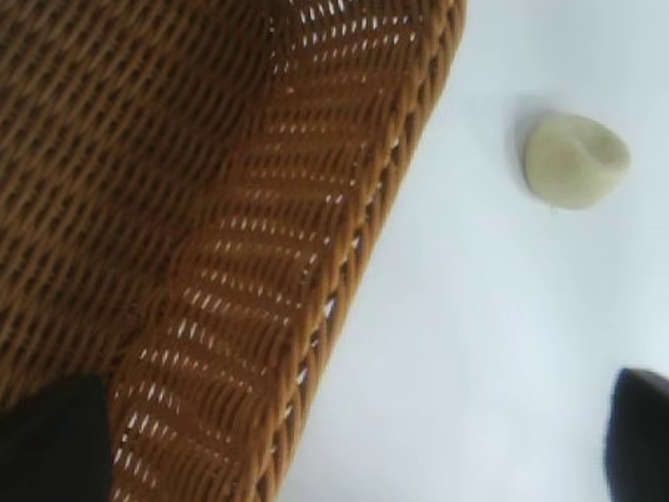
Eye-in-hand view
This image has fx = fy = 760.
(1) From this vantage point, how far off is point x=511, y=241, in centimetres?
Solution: 43.0 cm
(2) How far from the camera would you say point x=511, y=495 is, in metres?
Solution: 0.447 m
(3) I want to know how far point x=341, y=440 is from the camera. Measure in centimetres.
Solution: 36.4 cm
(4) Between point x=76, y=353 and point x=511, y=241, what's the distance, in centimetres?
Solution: 25.0 cm
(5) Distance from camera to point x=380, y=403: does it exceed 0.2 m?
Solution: yes
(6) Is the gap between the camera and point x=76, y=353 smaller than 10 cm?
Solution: no
